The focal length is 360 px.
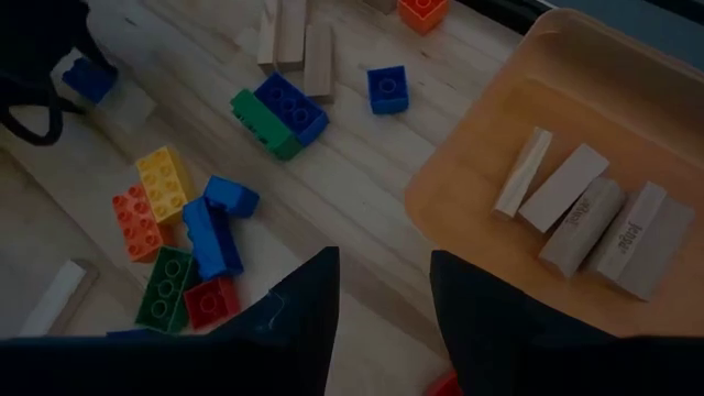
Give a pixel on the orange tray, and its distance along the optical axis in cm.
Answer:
(517, 121), 29.9 cm

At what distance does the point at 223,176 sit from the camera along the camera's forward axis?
1.063 feet

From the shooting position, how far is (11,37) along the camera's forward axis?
0.792 feet

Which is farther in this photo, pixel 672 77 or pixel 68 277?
pixel 68 277

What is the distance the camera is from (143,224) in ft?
0.988

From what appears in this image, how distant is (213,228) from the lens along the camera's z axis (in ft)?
0.919

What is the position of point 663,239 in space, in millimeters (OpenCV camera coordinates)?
(214, 27, 244)

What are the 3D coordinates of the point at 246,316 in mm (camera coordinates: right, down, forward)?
(-20, 21, 64)

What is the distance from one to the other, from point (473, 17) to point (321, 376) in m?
0.346

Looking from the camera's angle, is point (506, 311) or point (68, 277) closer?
point (506, 311)

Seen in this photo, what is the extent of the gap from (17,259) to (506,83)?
18.54 inches

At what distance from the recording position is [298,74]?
1.094ft

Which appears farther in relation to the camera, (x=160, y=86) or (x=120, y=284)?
(x=160, y=86)

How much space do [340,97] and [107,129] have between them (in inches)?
9.36

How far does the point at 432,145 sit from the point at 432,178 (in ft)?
0.098

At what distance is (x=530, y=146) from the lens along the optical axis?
0.874 ft

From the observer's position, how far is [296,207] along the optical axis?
1.008 ft

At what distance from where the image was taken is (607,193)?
25.4 centimetres
